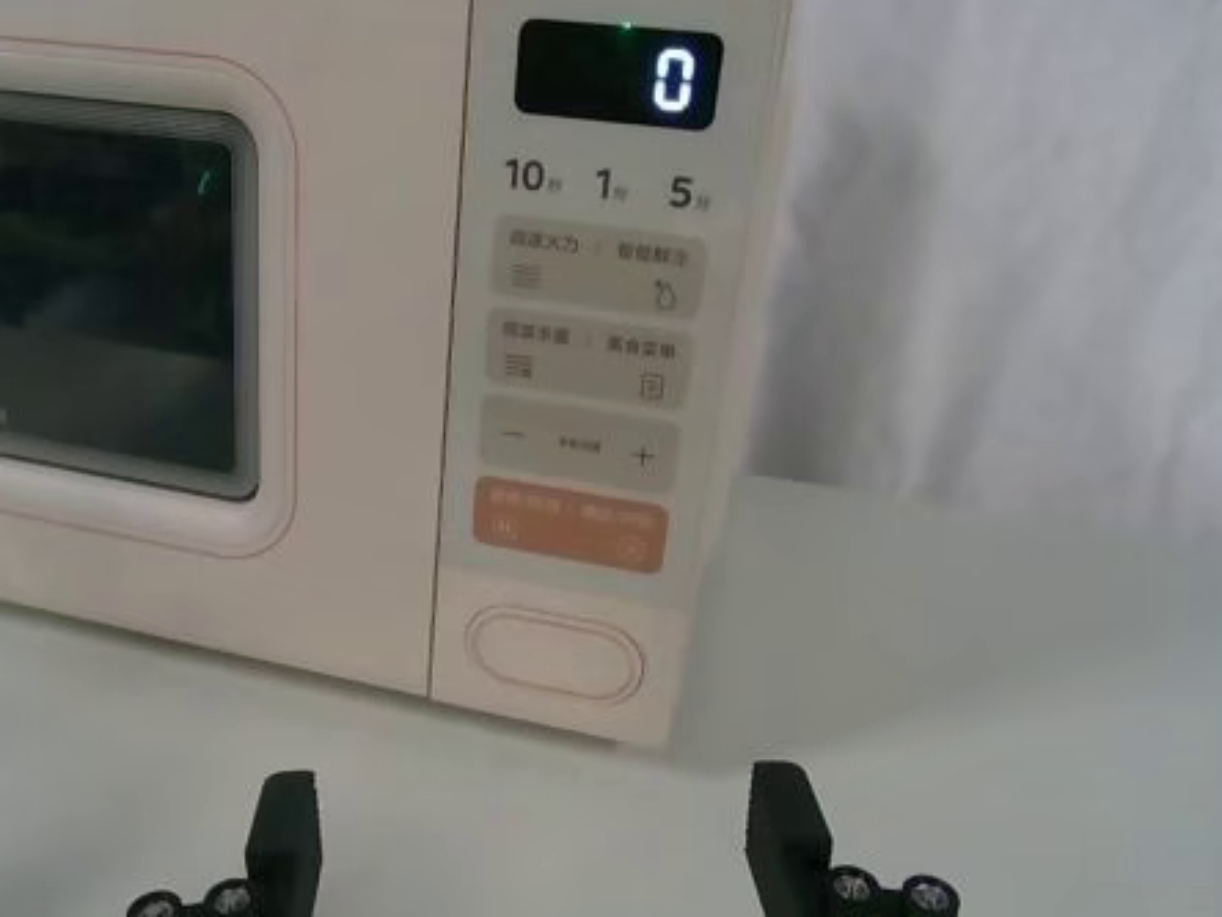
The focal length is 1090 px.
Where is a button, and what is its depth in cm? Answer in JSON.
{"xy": [557, 654], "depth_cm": 34.3}
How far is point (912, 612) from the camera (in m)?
0.467
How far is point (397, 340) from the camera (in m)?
0.319
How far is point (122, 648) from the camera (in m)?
0.398
